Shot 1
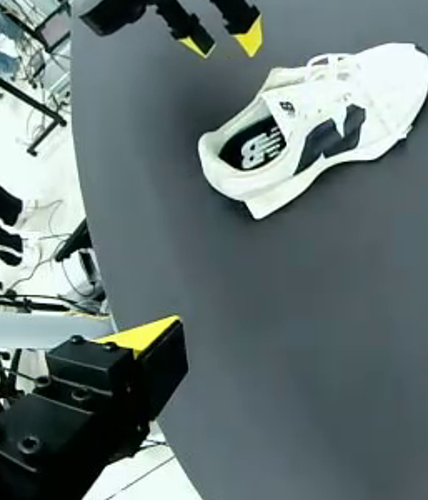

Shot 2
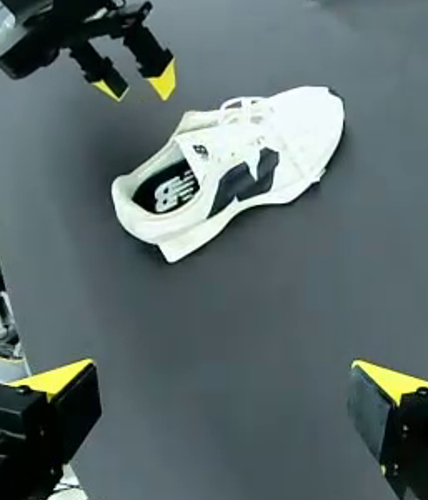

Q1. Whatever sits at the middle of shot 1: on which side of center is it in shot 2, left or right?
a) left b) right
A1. a

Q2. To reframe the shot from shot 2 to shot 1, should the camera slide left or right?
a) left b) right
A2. a

